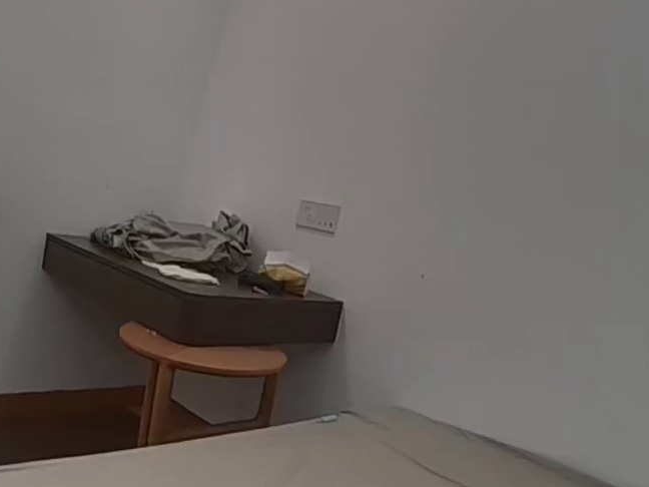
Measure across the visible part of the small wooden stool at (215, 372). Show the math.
Physical size ≈ 34.8 cm
Edge pixels: (147, 383), (285, 361)
Size in pixels = sqrt((285 - 147)^2 + (383 - 361)^2) = 140 px
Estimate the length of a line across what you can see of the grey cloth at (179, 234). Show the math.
Physical size ≈ 47.8 cm
Edge pixels: (111, 224), (249, 246)
Size in pixels = sqrt((249 - 111)^2 + (246 - 224)^2) = 140 px
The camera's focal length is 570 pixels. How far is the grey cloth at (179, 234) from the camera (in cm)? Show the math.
Distance = focal length * physical size / size in pixels = 570 * 47.8 / 140 = 194.6 cm
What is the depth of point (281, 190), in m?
2.002
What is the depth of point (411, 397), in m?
1.649
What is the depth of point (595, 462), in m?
1.279
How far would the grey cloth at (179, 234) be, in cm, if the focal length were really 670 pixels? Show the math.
Distance = focal length * physical size / size in pixels = 670 * 47.8 / 140 = 228.8 cm
